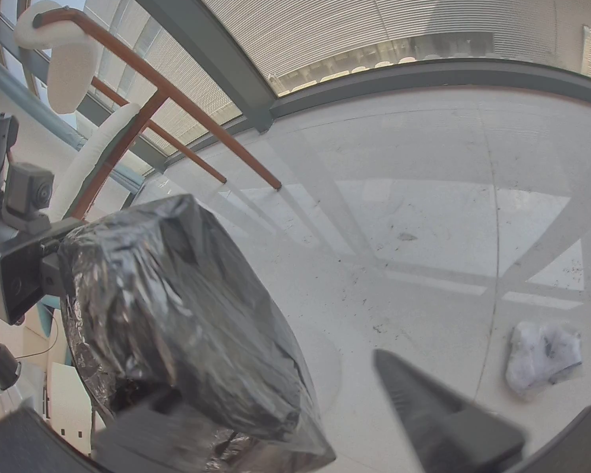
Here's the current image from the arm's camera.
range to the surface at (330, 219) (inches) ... 17.8
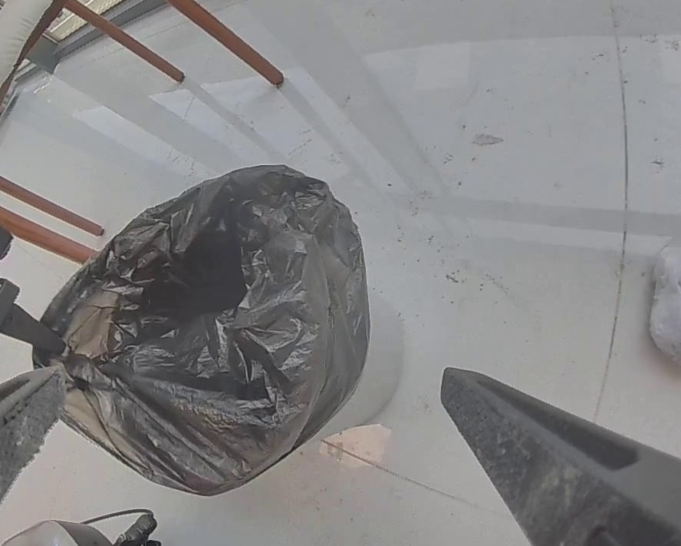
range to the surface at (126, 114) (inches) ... 36.5
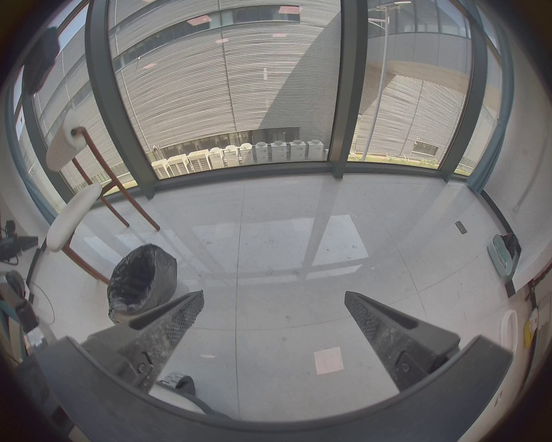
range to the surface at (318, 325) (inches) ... 18.2
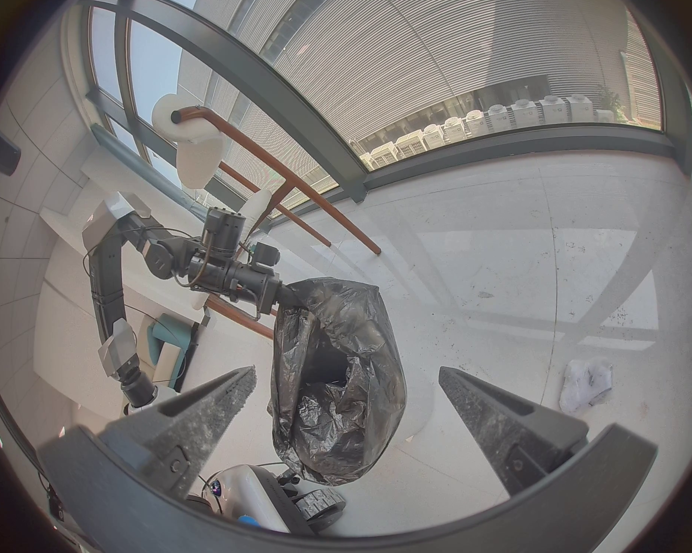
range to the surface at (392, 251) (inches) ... 26.0
